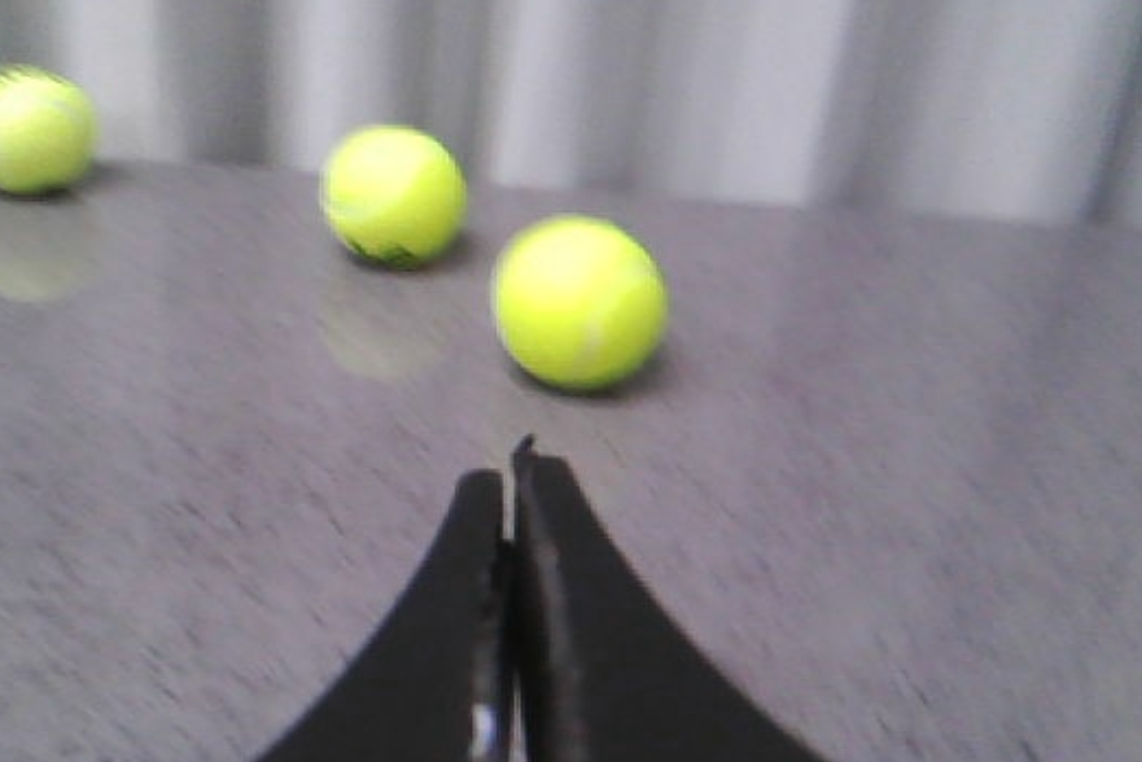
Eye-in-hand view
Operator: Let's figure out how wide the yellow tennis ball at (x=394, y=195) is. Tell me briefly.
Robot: I'd say 7.2 centimetres.
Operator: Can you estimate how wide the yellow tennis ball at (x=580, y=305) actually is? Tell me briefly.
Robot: I'd estimate 6.6 centimetres.
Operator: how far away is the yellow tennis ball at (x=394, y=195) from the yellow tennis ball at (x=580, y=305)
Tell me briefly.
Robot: 13.5 centimetres or so.
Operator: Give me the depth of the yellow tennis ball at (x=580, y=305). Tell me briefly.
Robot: Somewhere near 39.9 centimetres.
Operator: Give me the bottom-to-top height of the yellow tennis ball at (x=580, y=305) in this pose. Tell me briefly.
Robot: It stands 6.2 centimetres high.
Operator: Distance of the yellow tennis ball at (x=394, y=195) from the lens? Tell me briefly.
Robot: About 49.9 centimetres.
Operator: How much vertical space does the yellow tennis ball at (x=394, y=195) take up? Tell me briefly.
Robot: Its top is 6.2 centimetres up.
